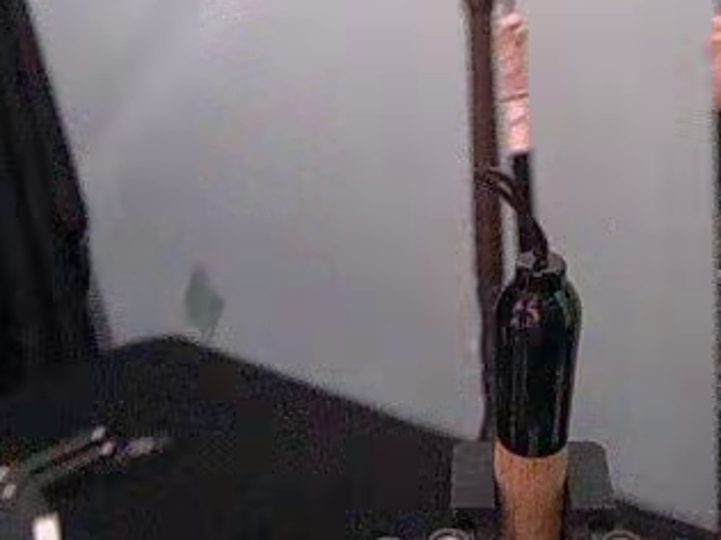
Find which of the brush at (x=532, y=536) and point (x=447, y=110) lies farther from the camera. point (x=447, y=110)
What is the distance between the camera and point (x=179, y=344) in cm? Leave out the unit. 89.5
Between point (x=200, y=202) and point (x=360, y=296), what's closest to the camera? point (x=360, y=296)
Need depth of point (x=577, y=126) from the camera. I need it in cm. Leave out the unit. 50.0
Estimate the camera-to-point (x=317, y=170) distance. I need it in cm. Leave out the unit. 68.3
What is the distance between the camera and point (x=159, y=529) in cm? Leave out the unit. 62.2
